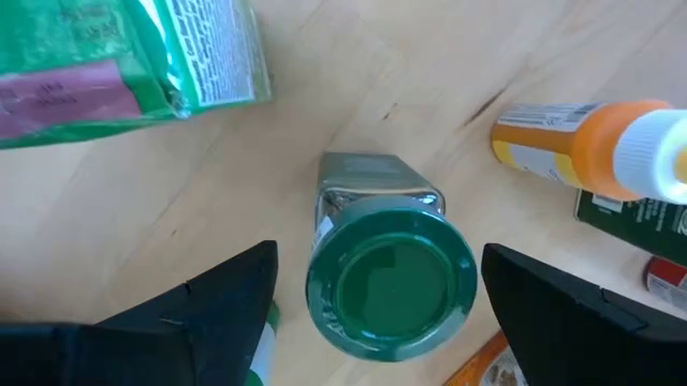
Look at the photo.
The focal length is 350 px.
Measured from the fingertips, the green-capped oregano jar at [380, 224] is 3 centimetres away.
